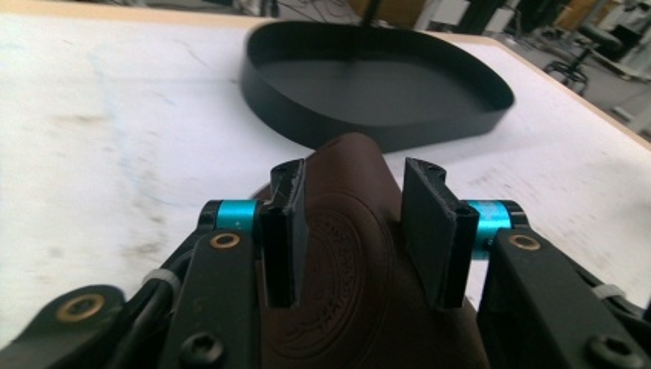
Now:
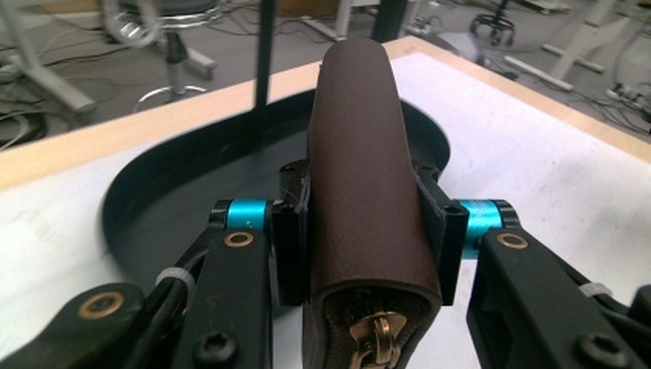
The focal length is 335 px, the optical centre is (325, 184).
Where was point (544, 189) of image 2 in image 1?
[589, 166]
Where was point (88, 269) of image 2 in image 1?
[221, 84]
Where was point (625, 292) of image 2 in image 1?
[646, 248]
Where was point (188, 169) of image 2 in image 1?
[297, 52]
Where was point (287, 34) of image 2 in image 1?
hidden
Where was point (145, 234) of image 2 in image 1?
[262, 79]
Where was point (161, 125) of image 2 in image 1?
hidden
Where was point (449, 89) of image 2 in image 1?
[518, 78]
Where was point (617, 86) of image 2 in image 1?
out of view
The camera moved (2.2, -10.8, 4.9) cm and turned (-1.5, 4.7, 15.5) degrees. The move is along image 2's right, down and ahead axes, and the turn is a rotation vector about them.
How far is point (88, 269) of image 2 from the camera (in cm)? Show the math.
Same point in image 1: (221, 84)
Lens distortion: small
Corrected for the turn = (221, 84) rotated by (1.5, -4.7, -15.5) degrees = (164, 108)
Shift in y = 108 - 269 = -161 px
Pixels from centre = 108 - 184 = -76 px
Depth = (focal length * move down - pixels from centre * move ahead) / shift = (335 * (-10.8) - (-76) * 4.9) / (-161) = (-3618 - (-372.4)) / (-161) = -3245.6 / (-161) = 20.2 cm
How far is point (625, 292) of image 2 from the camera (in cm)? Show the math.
Same point in image 1: (646, 248)
Lens distortion: small
Corrected for the turn = (646, 248) rotated by (1.5, -4.7, -15.5) degrees = (601, 157)
Shift in y = 157 - 292 = -135 px
Pixels from centre = 157 - 184 = -27 px
Depth = (focal length * move down - pixels from centre * move ahead) / shift = (335 * (-10.8) - (-27) * 4.9) / (-135) = (-3618 - (-132.3)) / (-135) = -3485.7 / (-135) = 25.8 cm
